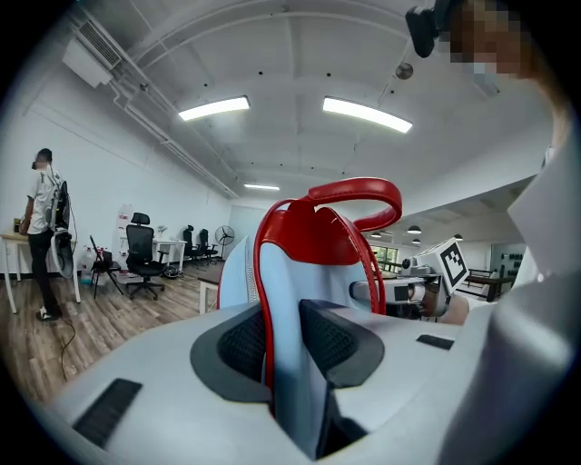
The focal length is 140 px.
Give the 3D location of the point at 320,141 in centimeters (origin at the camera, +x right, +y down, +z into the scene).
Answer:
(79.5, -237.2, 312.3)

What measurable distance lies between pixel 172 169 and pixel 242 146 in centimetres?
213.7

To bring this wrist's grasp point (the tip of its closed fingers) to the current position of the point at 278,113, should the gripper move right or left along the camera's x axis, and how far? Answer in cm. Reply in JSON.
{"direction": "left", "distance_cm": 24.6}

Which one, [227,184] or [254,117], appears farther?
[227,184]

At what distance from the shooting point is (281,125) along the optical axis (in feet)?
9.036

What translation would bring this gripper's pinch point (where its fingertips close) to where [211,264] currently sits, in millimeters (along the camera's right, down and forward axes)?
(-2686, 1065, 4205)

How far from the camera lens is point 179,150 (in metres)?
2.349

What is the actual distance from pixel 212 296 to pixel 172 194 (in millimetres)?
2855

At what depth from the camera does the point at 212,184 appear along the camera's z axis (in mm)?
4578

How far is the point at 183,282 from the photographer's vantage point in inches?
93.41

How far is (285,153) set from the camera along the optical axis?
12.903 feet

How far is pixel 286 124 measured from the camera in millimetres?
2703

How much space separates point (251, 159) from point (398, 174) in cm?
502.2

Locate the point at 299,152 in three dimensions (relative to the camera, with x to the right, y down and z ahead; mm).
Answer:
(292, -2401, 3732)

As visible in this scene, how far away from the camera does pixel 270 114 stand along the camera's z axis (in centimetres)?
243.5

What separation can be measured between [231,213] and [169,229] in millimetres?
2991

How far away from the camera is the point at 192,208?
148.19 inches

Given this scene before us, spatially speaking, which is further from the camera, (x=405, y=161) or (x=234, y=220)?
(x=234, y=220)

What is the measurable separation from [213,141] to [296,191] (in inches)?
142.14

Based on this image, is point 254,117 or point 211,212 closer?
point 254,117

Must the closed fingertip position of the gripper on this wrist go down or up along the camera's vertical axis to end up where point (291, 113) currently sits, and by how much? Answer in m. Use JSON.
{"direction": "up", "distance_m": 2.569}

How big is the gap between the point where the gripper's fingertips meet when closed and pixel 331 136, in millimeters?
3799

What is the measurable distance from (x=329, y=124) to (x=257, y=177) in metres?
3.724

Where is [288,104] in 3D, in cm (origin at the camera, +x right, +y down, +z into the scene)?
(-2.2, -253.4, 212.9)

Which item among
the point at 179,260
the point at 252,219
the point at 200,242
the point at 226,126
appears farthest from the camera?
the point at 252,219

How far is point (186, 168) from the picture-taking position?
125.25 inches

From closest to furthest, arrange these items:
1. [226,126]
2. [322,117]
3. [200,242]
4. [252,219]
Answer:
[322,117], [226,126], [200,242], [252,219]
